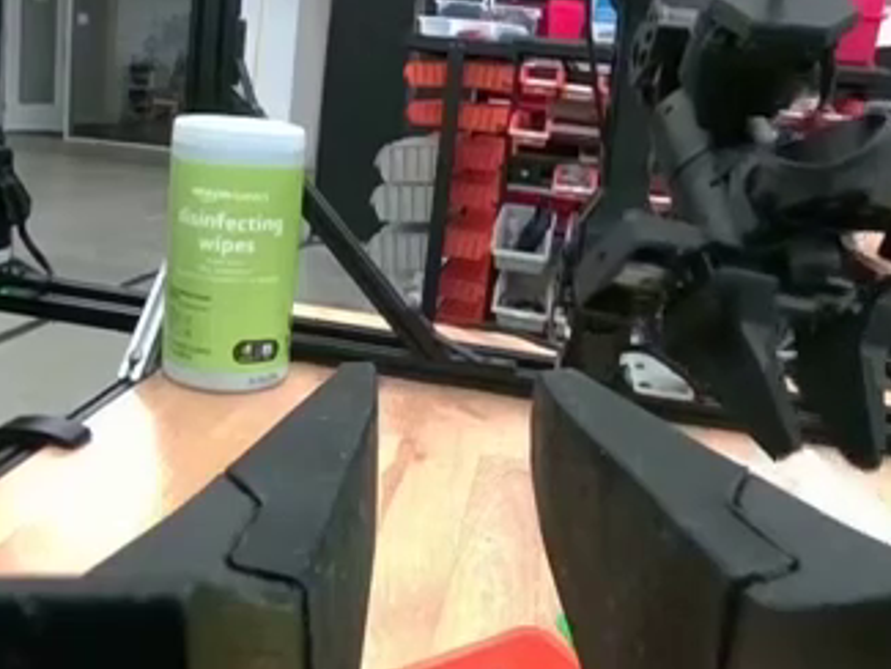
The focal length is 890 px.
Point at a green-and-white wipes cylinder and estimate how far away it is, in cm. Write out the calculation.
Location: (228, 248)
Edge pixels: (225, 389), (240, 115)
Size in pixels = √((240 - 225)² + (389 - 115)²) = 274 px
Actual size ≈ 21.4 cm
Depth = focal length · actual size / size in pixels = 890 · 21.4 / 274 = 69.5 cm
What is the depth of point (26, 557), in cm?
46.0
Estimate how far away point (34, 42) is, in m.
5.396
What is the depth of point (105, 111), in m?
5.459
